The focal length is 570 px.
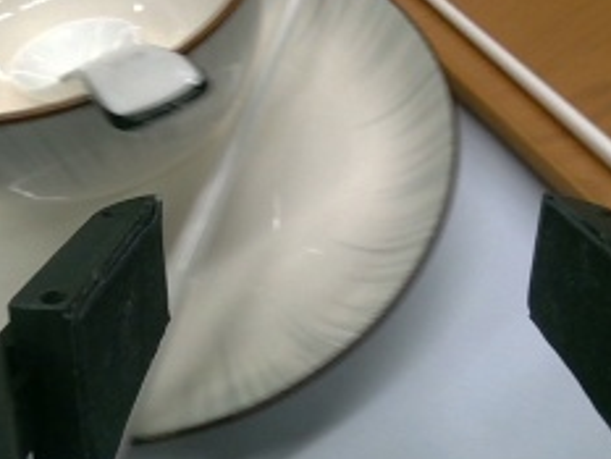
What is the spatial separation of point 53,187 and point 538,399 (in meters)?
0.134

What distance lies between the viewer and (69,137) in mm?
115

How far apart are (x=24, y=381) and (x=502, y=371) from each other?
0.127m

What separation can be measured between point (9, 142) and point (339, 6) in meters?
0.126

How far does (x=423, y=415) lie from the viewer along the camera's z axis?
0.152 metres

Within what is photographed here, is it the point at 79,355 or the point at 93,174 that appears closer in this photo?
the point at 79,355

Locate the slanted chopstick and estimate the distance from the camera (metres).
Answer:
[260, 93], 0.195 metres

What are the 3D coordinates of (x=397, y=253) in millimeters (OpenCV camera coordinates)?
(24, 6, 150)

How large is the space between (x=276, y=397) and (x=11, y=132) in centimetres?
7.7

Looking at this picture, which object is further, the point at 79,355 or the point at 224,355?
the point at 224,355

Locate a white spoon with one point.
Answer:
(129,82)

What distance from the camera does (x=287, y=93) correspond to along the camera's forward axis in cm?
19.6

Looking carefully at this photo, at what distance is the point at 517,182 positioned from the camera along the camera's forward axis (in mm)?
186

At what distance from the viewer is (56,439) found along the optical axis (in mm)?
68

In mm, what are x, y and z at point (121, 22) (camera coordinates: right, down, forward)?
(-62, -70, 186)

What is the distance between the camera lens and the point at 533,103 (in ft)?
0.652

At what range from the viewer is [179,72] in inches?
3.63

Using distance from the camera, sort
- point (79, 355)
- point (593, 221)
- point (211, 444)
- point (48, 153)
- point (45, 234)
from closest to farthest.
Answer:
point (79, 355) < point (593, 221) < point (48, 153) < point (211, 444) < point (45, 234)

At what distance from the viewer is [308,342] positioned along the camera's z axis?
14.4 centimetres
